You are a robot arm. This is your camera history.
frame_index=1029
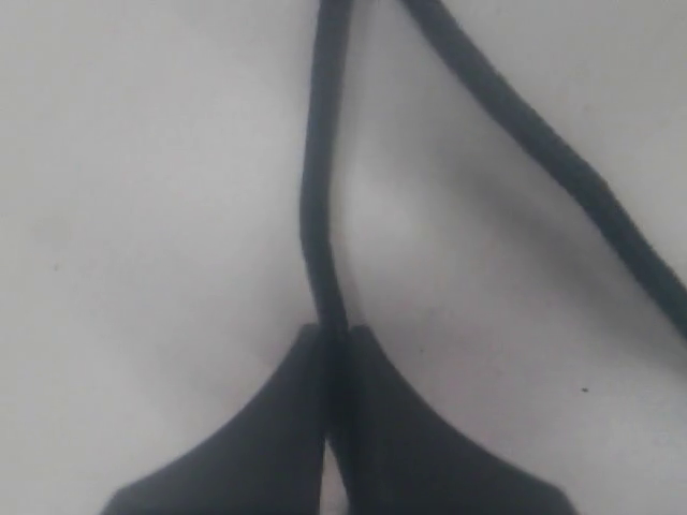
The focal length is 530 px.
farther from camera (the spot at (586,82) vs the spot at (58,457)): the spot at (58,457)
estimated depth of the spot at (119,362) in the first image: 13 centimeters
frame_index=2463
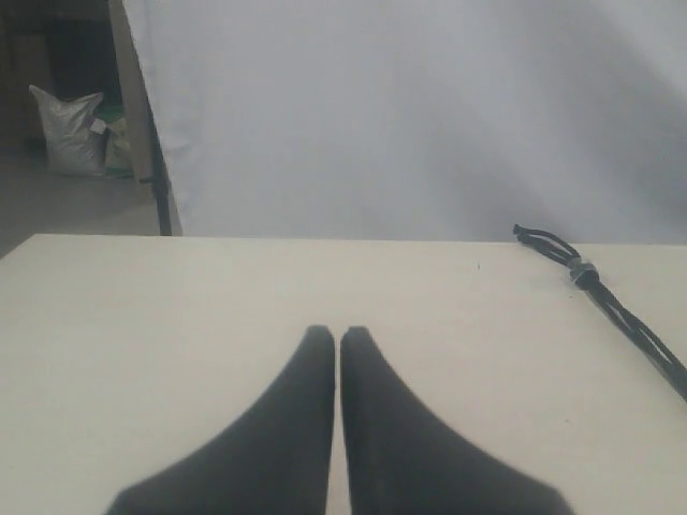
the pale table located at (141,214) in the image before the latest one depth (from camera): 12 centimeters
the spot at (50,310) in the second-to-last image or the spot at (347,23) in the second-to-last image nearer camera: the spot at (347,23) in the second-to-last image
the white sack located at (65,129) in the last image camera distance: 241 centimeters
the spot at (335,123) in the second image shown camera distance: 79 centimeters
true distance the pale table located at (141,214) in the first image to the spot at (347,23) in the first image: 6 centimeters
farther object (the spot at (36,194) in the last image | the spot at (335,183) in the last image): the spot at (36,194) in the last image
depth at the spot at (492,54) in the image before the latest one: 10 centimeters
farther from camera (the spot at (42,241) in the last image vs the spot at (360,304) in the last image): the spot at (42,241) in the last image
